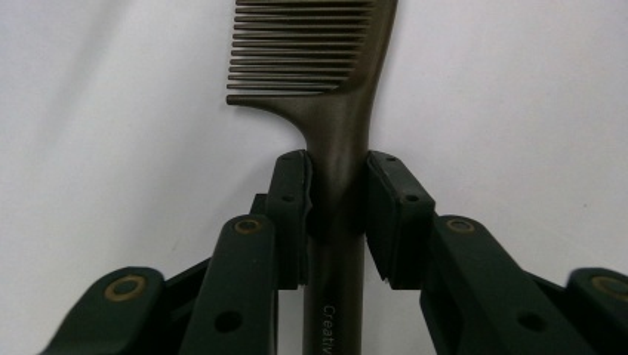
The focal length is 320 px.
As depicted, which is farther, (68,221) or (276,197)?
(68,221)

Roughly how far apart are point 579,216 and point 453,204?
47 mm

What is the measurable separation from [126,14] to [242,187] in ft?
0.219

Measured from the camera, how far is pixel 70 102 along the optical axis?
0.342ft

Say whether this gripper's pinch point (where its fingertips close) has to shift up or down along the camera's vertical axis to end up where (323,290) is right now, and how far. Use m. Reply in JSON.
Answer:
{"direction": "down", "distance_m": 0.030}

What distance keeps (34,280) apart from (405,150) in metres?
0.134

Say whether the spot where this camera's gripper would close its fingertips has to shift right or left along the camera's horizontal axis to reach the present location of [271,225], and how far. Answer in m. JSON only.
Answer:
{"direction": "left", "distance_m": 0.019}

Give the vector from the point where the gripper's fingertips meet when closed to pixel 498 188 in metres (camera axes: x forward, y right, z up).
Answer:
(0.001, 0.055, -0.002)

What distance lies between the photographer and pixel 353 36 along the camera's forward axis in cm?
8.8

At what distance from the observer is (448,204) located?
112 millimetres

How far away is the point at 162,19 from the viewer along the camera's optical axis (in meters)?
0.103

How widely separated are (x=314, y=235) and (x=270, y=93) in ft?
0.140

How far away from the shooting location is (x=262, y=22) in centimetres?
9.2

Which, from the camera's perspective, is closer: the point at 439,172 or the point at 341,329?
the point at 341,329

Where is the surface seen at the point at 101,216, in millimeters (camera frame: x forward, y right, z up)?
(108, -72, -13)

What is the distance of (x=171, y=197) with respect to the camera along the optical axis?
10.8 centimetres

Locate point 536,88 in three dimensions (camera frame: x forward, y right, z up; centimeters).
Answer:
(11.0, 7.7, 3.1)

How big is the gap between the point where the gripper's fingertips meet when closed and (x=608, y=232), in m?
0.098

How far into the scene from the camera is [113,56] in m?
0.104

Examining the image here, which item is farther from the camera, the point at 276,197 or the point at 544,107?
the point at 544,107

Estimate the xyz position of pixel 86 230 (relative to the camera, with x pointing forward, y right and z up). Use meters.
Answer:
(0.108, -0.077, -0.018)

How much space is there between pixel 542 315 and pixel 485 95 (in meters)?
0.083

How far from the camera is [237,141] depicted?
0.352ft

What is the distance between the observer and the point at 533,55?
0.358 ft

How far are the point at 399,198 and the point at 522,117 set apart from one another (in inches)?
2.77
